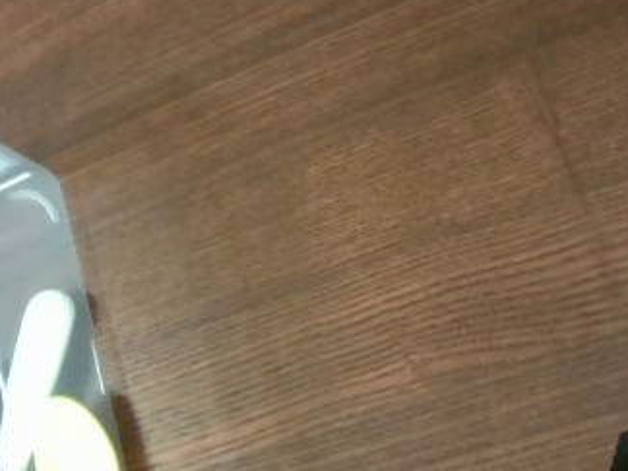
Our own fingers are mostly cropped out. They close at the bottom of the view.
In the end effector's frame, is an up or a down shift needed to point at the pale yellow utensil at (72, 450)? Down
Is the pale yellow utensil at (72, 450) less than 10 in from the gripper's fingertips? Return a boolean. True
